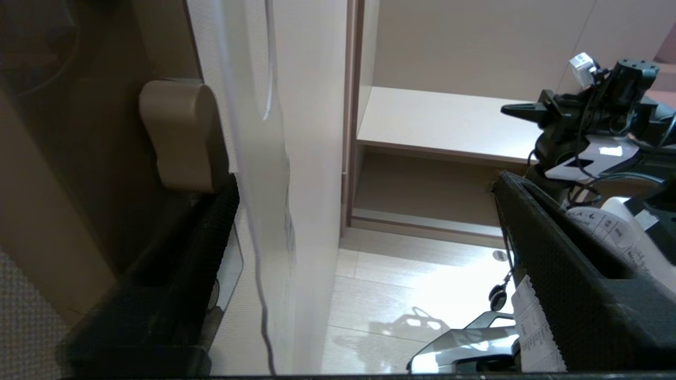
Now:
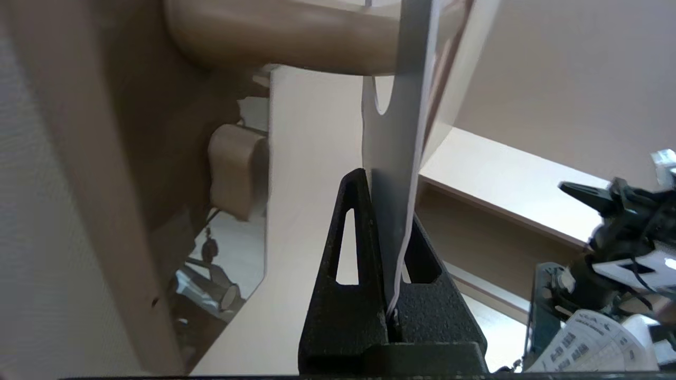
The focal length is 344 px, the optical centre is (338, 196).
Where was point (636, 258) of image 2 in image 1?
[578, 155]
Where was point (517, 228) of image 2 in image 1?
[453, 164]
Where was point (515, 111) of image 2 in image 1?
[424, 57]
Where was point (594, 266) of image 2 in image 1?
[546, 172]
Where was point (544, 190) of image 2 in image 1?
[469, 122]
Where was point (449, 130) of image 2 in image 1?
[370, 90]
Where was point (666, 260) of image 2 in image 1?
[600, 150]
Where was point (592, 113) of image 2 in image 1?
[489, 42]
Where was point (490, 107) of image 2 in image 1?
[401, 59]
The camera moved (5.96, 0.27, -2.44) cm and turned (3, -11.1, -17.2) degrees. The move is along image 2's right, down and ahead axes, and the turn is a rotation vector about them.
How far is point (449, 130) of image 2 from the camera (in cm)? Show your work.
Match in image 1: (370, 90)
Lens distortion: small
With the camera's turn undone = (370, 90) rotated by (-3, 11.1, 17.2) degrees = (466, 130)
Disparity in x = 466 − 449 = 17 px
Pixels from centre = 466 − 338 = 128 px
Depth = (focal length × move right − pixels from centre × move ahead) ÷ disparity = (344 × 5.96 − 128 × (-2.44)) ÷ 17 = (2050.24 − (-312.32)) ÷ 17 = 2362.56 ÷ 17 = 139.0 cm
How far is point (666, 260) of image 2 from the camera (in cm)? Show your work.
Match in image 1: (600, 150)
Lens distortion: small
With the camera's turn undone = (600, 150) rotated by (-3, 11.1, 17.2) degrees = (724, 267)
Disparity in x = 724 − 666 = 58 px
Pixels from centre = 724 − 338 = 386 px
Depth = (focal length × move right − pixels from centre × move ahead) ÷ disparity = (344 × 5.96 − 386 × (-2.44)) ÷ 58 = (2050.24 − (-941.84)) ÷ 58 = 2992.08 ÷ 58 = 51.6 cm
